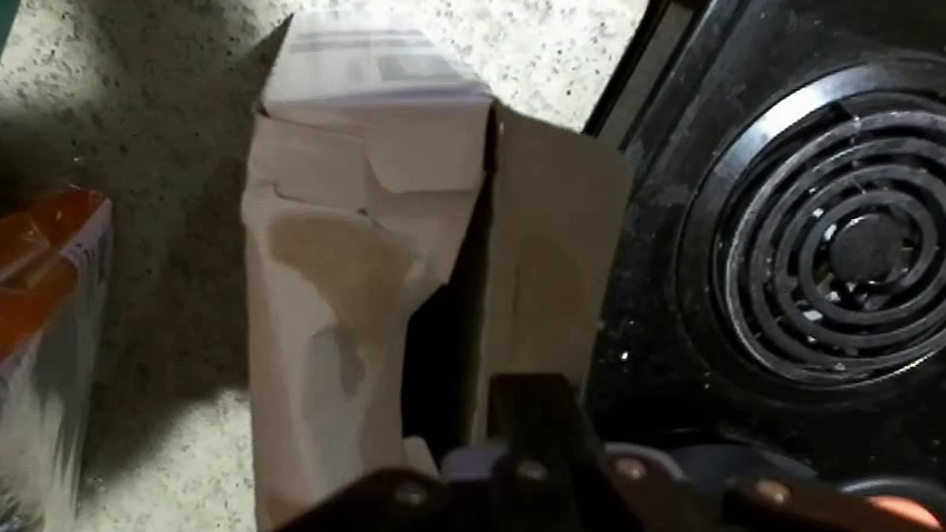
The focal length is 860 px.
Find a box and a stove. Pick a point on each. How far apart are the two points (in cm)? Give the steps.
Box: pixel (386, 135), depth ≈ 19.8 cm
Stove: pixel (857, 118), depth ≈ 42.2 cm
Offset across the image ≈ 24.1 cm
Depth offset = 42.2 - 19.8 = 22.4 cm
Straight-line distance = √(offset across the image² + depth offset²) = √(24.1² + 22.4²) = 32.9 cm
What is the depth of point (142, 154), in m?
0.469
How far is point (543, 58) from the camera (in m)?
0.456
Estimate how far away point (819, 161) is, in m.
0.431
